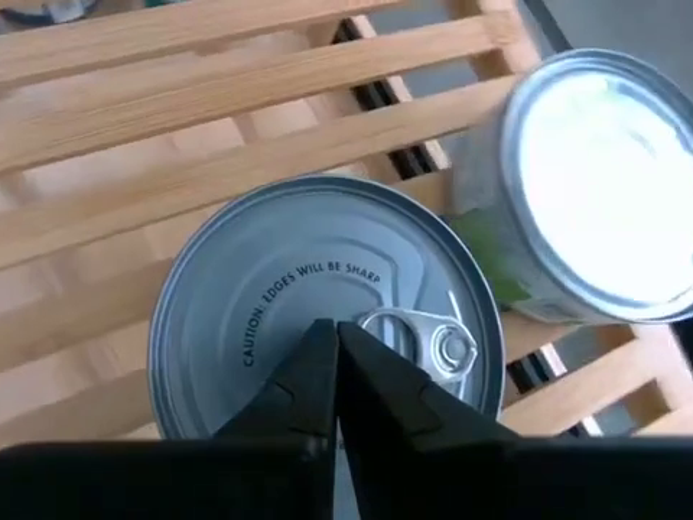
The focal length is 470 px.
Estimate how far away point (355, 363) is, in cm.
8.3
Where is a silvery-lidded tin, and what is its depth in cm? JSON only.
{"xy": [596, 223], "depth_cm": 13.6}
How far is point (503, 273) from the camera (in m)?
0.147
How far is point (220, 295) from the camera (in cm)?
10.9
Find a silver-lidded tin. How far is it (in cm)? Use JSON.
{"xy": [324, 247], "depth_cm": 11.3}
